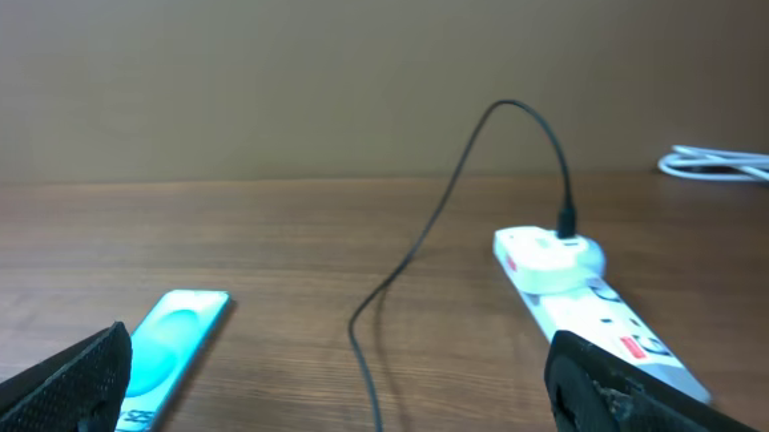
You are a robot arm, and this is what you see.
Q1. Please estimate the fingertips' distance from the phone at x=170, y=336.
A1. roughly 0.311 m

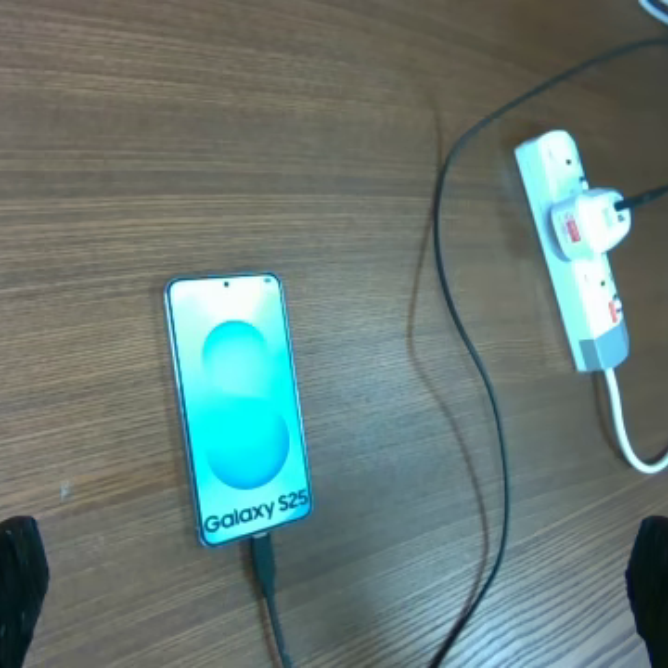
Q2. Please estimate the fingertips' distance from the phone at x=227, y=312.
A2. roughly 0.253 m

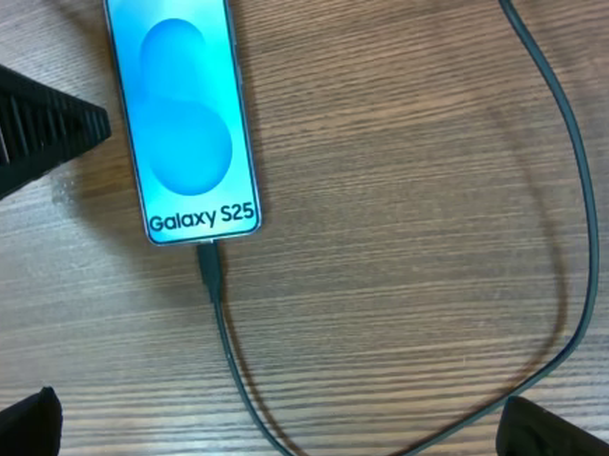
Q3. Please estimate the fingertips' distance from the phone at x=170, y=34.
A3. roughly 0.221 m

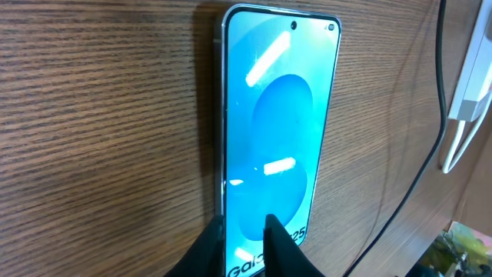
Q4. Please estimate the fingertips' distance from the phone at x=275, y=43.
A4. roughly 0.073 m

